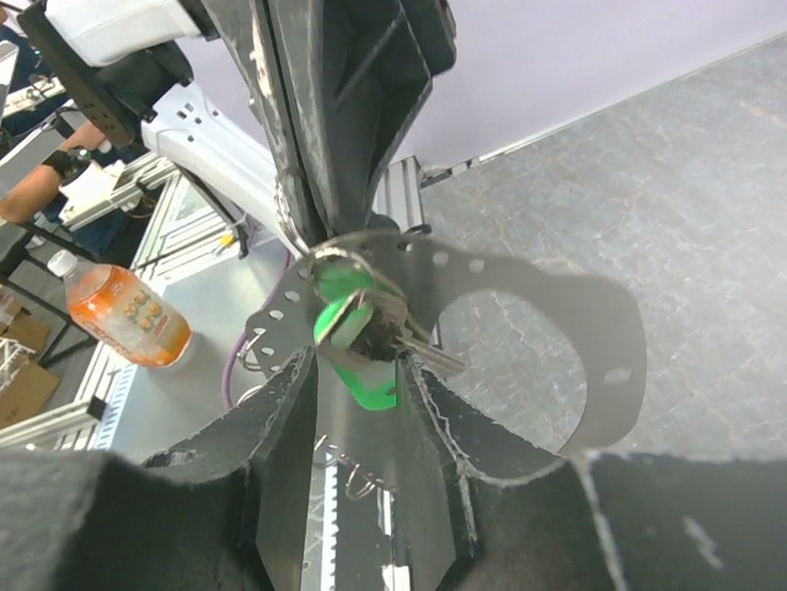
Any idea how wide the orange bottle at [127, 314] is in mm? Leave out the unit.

92

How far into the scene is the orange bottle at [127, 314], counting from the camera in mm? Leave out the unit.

674

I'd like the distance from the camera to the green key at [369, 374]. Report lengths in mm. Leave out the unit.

142

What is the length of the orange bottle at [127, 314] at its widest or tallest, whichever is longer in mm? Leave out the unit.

177

